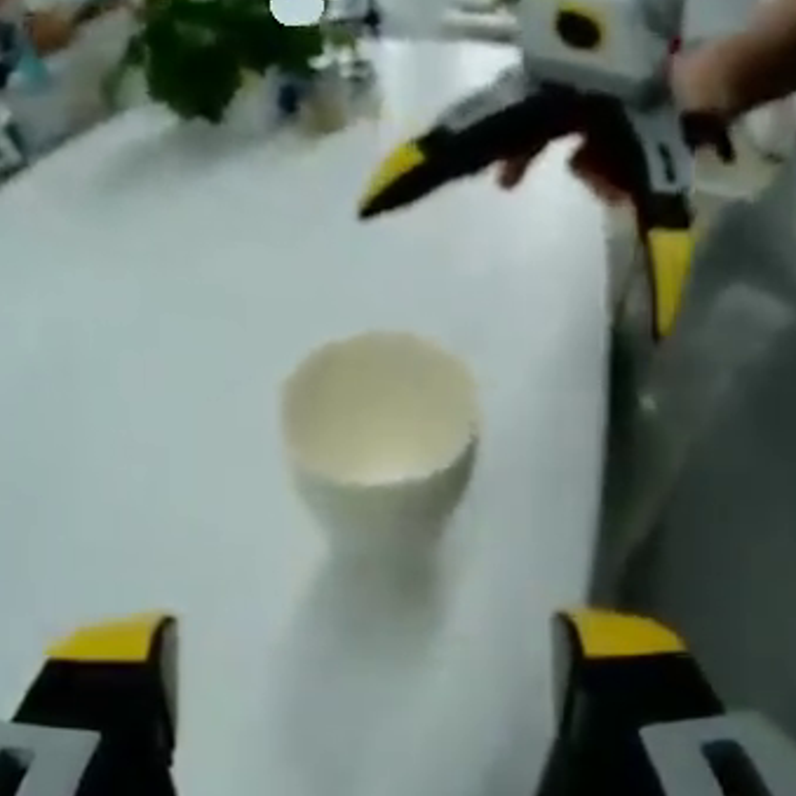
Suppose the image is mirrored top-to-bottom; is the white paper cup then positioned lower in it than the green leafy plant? no
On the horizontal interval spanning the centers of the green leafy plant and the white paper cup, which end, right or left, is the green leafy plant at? left
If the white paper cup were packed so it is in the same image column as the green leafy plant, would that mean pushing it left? yes
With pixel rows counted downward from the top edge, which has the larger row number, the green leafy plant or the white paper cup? the white paper cup
